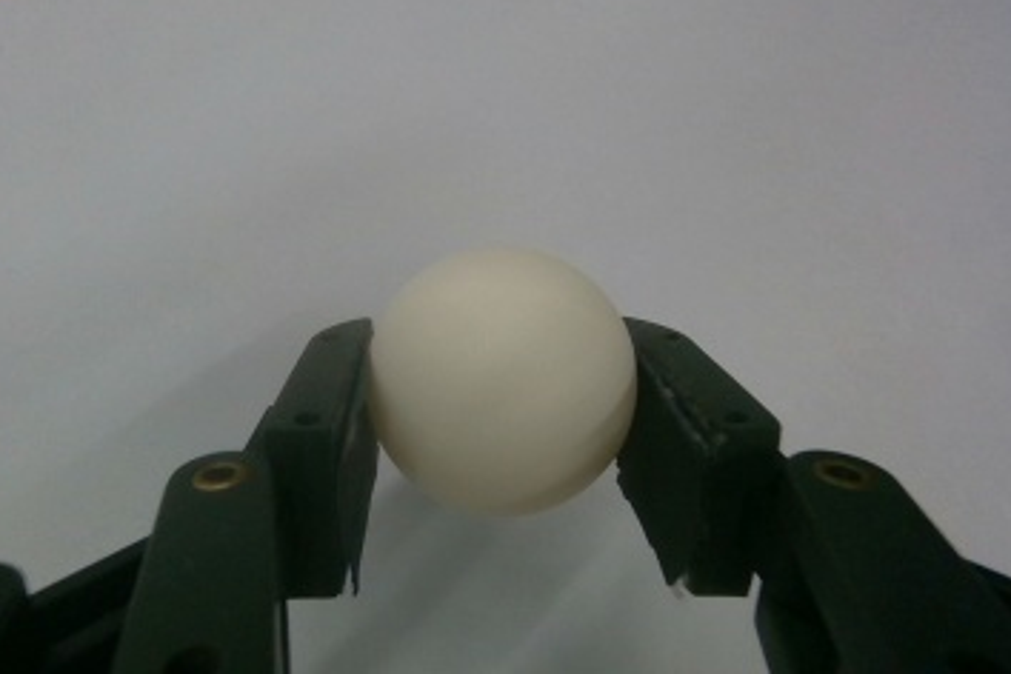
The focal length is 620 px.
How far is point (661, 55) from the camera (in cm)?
23.1
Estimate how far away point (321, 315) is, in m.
0.156
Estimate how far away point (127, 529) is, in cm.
12.5
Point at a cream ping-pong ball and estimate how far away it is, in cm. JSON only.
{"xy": [504, 352], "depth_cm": 7.2}
